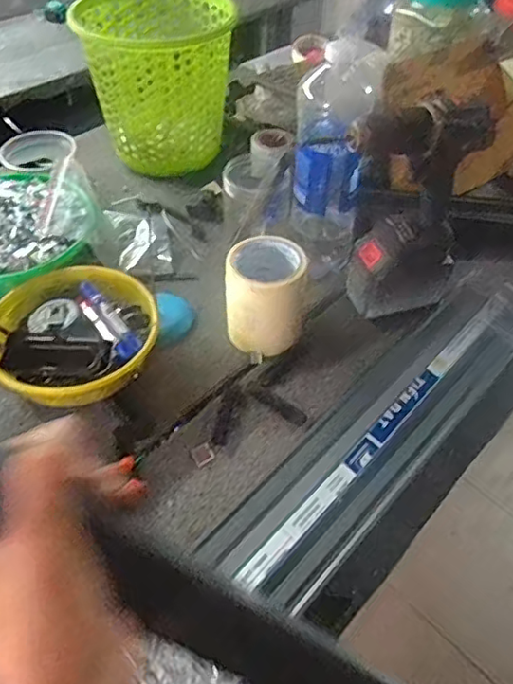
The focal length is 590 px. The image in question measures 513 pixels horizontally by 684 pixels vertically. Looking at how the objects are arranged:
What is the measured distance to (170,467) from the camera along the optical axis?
64.7 centimetres

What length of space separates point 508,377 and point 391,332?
15.7 centimetres

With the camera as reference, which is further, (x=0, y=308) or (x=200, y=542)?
(x=0, y=308)

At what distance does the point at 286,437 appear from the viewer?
0.669m

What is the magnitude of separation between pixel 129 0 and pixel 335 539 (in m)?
0.848

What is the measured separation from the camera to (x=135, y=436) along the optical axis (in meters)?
0.673

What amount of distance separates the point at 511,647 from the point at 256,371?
1.234m

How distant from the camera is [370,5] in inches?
43.60

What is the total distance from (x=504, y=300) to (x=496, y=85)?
1.248 feet

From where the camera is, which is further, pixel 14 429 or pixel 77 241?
pixel 77 241

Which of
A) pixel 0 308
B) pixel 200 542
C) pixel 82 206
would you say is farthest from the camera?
pixel 82 206

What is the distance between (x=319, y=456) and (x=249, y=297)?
7.53 inches

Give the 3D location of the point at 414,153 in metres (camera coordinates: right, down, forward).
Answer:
(0.165, -0.196, 0.599)

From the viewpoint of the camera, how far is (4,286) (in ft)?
2.400

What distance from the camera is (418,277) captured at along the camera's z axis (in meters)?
0.745

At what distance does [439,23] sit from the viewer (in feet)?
3.187

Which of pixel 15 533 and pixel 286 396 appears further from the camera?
pixel 286 396

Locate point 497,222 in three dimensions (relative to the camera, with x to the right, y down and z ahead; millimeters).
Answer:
(373, -186, 899)

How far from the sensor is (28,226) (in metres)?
0.759

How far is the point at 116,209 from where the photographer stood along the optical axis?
0.892m

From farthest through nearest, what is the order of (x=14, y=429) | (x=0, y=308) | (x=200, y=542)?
1. (x=0, y=308)
2. (x=14, y=429)
3. (x=200, y=542)

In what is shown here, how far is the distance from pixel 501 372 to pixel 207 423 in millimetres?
375

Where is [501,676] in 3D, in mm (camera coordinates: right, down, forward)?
(580, 790, 1458)
